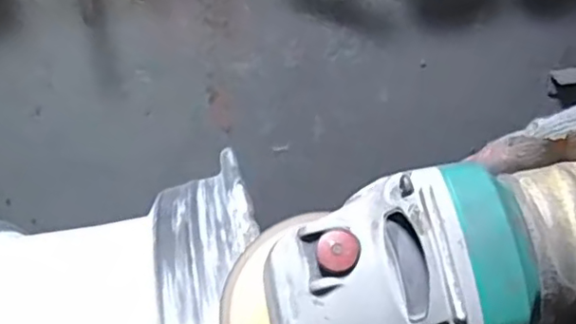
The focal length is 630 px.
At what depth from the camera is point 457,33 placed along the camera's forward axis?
2.324ft

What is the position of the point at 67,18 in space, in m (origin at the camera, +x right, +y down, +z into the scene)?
(-0.198, -0.133, 0.655)

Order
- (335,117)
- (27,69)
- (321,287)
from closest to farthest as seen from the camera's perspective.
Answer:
(321,287)
(27,69)
(335,117)

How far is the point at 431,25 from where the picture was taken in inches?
27.53

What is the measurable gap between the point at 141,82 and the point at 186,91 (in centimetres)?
4.5

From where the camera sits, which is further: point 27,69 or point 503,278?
point 27,69

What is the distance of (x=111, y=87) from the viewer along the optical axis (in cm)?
70.4

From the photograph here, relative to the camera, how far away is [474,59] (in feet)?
2.384

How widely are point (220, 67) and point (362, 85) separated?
0.157m

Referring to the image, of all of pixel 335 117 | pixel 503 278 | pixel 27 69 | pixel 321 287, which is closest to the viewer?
pixel 503 278

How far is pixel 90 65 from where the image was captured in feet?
2.255

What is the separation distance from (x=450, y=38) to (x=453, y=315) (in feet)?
1.850

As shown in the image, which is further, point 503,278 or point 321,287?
point 321,287

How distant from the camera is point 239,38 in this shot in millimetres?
686

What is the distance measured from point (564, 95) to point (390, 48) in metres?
0.231

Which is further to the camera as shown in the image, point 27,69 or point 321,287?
point 27,69

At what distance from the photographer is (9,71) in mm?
680

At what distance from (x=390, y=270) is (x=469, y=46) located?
0.557 metres

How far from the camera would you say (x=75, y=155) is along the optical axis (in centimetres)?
74.2

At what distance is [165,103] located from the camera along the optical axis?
72.2cm

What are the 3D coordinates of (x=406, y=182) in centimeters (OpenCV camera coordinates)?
(4.3, 0.8, 22.3)

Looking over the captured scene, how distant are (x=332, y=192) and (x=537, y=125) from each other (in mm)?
570

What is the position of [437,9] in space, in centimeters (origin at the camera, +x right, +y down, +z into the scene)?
(16.9, -17.0, 68.9)
